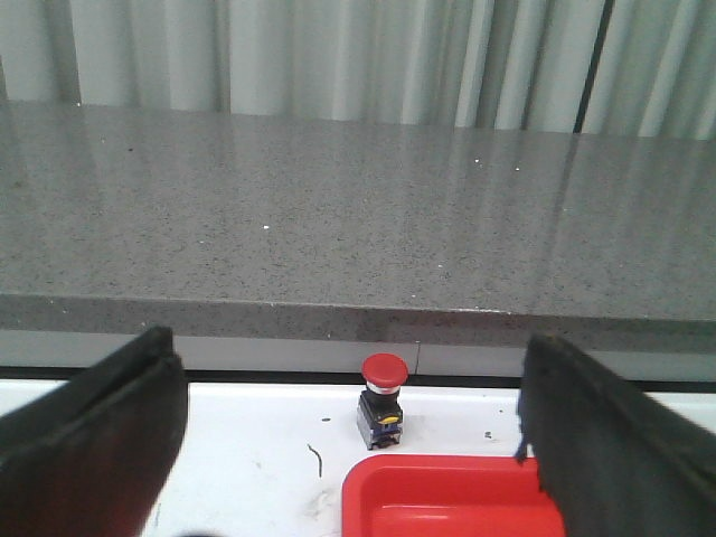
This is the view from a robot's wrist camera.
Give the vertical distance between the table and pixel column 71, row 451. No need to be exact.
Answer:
12 inches.
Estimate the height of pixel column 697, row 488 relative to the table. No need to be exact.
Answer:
13 inches.
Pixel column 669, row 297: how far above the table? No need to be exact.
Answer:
4 inches.
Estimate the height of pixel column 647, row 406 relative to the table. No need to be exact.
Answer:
13 inches.
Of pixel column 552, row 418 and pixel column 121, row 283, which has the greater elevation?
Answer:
Pixel column 552, row 418.
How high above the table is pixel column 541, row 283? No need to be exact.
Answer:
4 inches.
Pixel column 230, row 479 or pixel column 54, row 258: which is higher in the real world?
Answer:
Pixel column 54, row 258.
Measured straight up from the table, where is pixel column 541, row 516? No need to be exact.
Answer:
0 inches.
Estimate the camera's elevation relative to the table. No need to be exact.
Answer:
15 inches.
